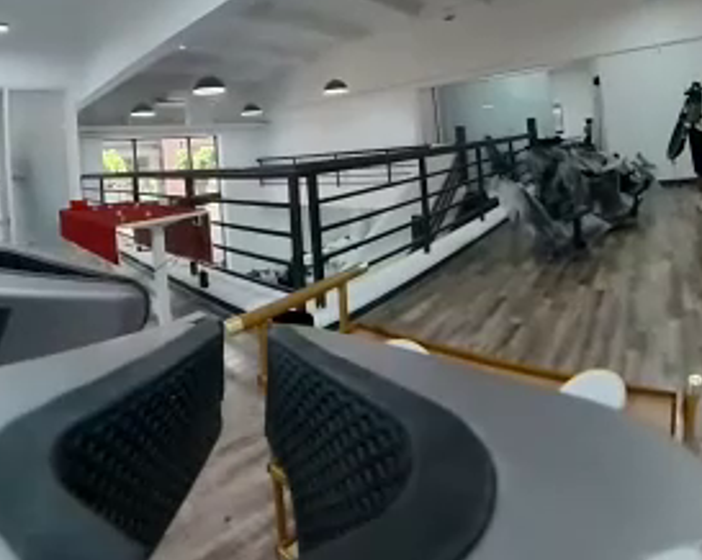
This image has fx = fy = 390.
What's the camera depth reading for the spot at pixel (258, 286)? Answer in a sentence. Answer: The camera is 9.0 feet from the spot at pixel (258, 286).
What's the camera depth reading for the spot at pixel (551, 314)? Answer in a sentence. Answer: The camera is 8.0 feet from the spot at pixel (551, 314).
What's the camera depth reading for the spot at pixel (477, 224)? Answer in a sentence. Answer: The camera is 14.5 feet from the spot at pixel (477, 224).
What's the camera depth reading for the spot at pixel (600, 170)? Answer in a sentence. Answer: The camera is 11.3 feet from the spot at pixel (600, 170).
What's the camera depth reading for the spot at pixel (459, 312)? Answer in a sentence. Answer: The camera is 8.6 feet from the spot at pixel (459, 312).
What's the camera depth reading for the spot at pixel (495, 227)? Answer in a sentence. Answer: The camera is 14.8 feet from the spot at pixel (495, 227).
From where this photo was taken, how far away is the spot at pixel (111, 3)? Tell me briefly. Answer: Depth: 10.3 feet.
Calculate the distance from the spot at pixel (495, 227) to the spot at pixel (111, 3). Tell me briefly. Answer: approx 17.2 feet
